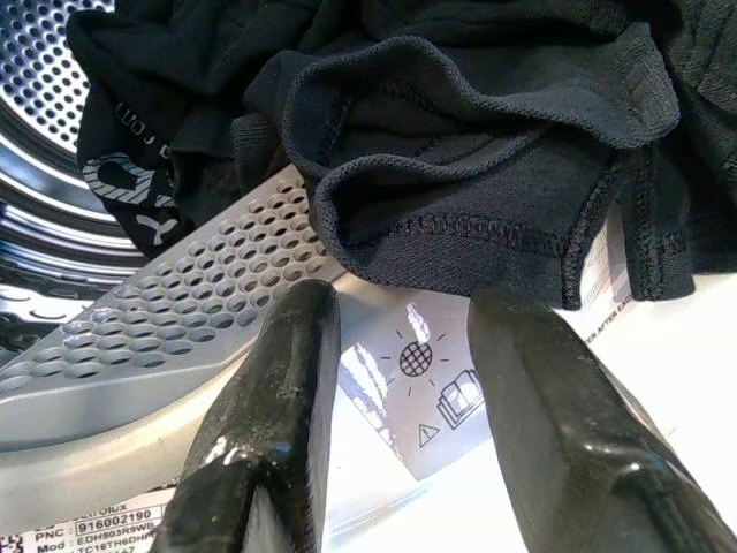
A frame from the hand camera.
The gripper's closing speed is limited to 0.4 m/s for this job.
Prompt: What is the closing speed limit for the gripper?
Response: The gripper's closing speed is limited to 0.4 m/s.

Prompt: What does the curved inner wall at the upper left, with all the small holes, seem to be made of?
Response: It seems to be made of shiny metal.

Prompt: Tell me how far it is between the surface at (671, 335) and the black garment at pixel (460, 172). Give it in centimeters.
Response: About 12.0 centimeters.

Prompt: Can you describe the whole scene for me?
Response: Dark clothes are hanging out over the front edge of what looks like a dryer, with its perforated drum visible at the upper left. A grey grille with rounded holes and some printed labels can be seen around the opening. Two dark gripper fingers reach in from the bottom, just below the fabric.

